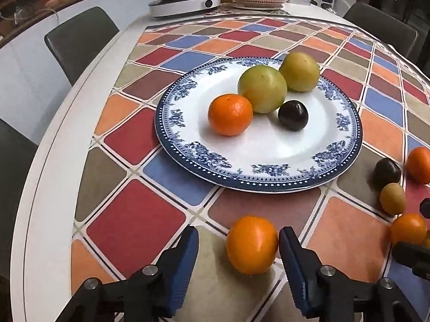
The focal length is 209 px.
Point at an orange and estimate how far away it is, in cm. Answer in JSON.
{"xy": [251, 245], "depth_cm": 11.3}
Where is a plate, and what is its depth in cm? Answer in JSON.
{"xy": [257, 179], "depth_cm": 15.2}
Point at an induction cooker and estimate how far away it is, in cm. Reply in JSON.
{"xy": [184, 5], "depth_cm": 44.3}
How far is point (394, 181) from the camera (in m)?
0.148
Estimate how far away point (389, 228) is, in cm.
14.1
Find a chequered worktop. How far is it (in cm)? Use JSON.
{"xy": [132, 219], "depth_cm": 14.8}
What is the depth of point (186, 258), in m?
0.092
